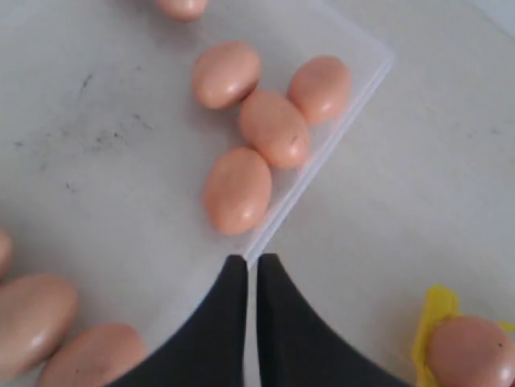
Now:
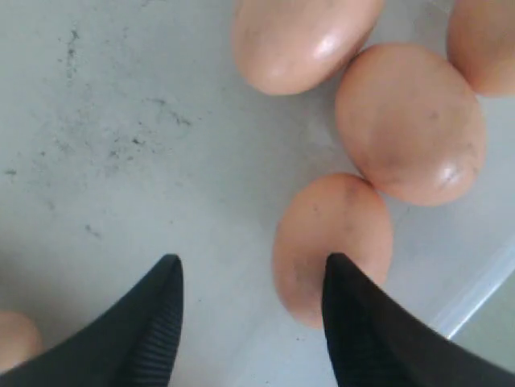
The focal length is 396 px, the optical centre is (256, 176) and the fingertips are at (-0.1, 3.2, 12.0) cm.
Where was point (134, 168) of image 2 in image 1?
[111, 151]
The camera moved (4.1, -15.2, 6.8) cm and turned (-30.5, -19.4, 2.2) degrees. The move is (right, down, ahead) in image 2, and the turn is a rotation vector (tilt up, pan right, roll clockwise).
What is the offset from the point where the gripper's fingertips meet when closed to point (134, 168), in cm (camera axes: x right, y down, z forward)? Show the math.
Match in image 1: (111, 151)
Lens distortion: small
Corrected for the turn = (111, 151) rotated by (30.5, 19.4, -2.2) degrees = (235, -79)
Parallax in y = -79 − 168 = -247 px
Pixels from centre = -79 − 176 = -255 px
Depth = (focal length × move down − pixels from centre × move ahead) ÷ parallax = (396 × (-15.2) − (-255) × 6.8) ÷ (-247) = (-6019.2 − (-1734)) ÷ (-247) = -4285.2 ÷ (-247) = 17.3 cm
Right of the camera = (x − centre x) × depth ÷ focal length = (134 − 256) × 17.3 ÷ 396 = -5.3 cm
Down from the camera = (y − centre y) × depth ÷ focal length = (168 − 176) × 17.3 ÷ 396 = -0.3 cm
Offset = (right, down, depth) − fingertips = (-5.3, -0.3, 17.3) − (-0.1, 3.2, 12.0) = (-5.2, -3.5, 5.3) cm
Between the fingers? no
